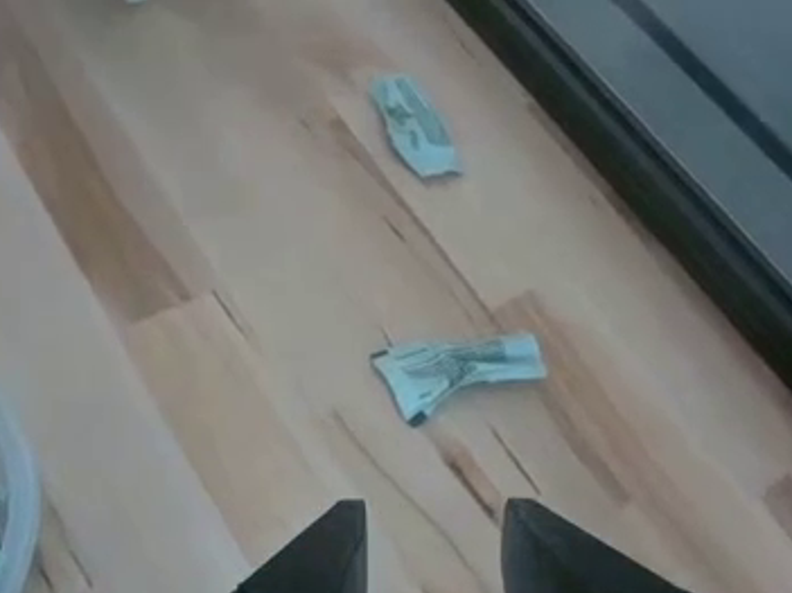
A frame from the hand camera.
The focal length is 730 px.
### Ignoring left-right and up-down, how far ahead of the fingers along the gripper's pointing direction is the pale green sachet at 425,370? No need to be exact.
160 mm

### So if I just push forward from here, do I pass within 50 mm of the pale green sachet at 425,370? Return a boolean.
True

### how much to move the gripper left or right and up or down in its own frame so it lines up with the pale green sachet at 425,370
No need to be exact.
Right: 11 mm; down: 28 mm

